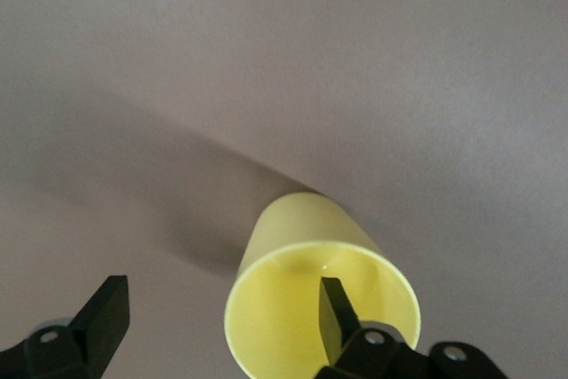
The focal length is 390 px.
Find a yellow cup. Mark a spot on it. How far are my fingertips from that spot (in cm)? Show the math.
Where the fingertips would meet: at (223, 306), depth ≈ 16.4 cm
Yellow cup: at (303, 242), depth ≈ 14.3 cm
Forward = object depth - fingertip depth = 14.3 - 16.4 = -2.1 cm
Right of the fingertips ≈ 3.1 cm
Down from the fingertips ≈ -3.2 cm
Distance = sqrt(forward^2 + right^2 + down^2) = sqrt((-2.1)^2 + 3.1^2 + (-3.2)^2) = 4.9 cm
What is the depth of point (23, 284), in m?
0.249
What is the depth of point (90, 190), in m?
0.229
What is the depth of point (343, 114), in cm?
21.2
